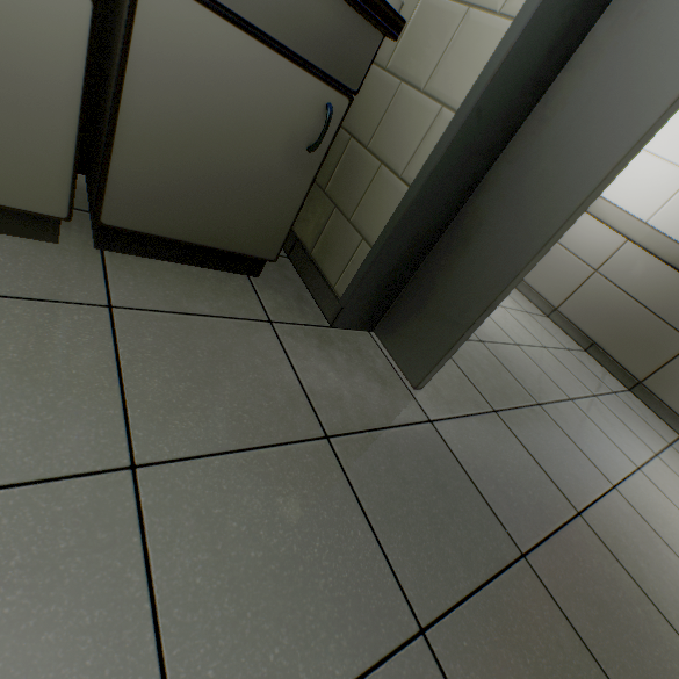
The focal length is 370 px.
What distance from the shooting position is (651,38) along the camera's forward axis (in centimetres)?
97

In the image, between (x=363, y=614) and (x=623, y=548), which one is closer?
(x=363, y=614)

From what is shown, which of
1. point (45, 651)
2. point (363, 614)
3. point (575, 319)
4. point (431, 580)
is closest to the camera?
point (45, 651)

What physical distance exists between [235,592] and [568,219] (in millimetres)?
1278

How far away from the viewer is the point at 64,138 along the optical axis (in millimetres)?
928

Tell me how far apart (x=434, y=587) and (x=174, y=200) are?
129 cm

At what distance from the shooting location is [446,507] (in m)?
1.11

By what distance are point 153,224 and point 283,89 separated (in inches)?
21.9

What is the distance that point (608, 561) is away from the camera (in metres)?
1.30

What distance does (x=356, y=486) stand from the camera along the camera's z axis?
1.00 meters

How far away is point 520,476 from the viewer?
143cm

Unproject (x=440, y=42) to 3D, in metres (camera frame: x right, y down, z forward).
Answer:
(0.33, -0.97, 1.22)

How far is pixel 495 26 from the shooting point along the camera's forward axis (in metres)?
1.07

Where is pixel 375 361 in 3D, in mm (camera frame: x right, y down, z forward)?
(150, 92, 1523)

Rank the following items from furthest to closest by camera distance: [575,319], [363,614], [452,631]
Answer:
[575,319] > [452,631] > [363,614]

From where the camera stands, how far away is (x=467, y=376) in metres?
1.85

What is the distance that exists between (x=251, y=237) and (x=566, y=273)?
3.62 meters

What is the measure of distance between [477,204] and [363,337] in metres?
0.68

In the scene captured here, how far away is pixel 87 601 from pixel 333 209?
1.46 meters

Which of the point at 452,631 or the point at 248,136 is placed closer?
the point at 452,631

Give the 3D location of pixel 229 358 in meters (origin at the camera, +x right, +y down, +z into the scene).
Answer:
(-0.33, 0.06, 1.12)

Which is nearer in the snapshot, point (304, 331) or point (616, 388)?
point (304, 331)

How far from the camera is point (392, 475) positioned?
1097 millimetres
